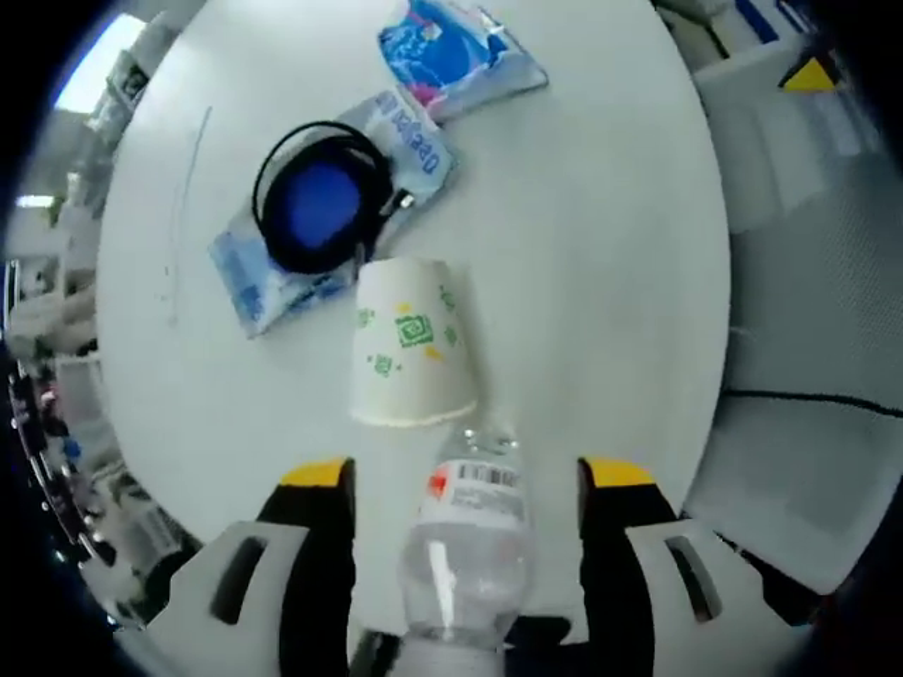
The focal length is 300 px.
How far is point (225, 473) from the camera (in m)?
0.25
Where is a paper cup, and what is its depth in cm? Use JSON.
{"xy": [412, 360], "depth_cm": 14.2}
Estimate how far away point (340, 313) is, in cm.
20.5
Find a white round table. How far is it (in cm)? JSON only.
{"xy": [607, 212], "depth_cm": 17.4}
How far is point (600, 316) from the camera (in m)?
0.18
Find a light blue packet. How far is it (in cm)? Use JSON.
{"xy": [260, 289], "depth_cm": 19.7}
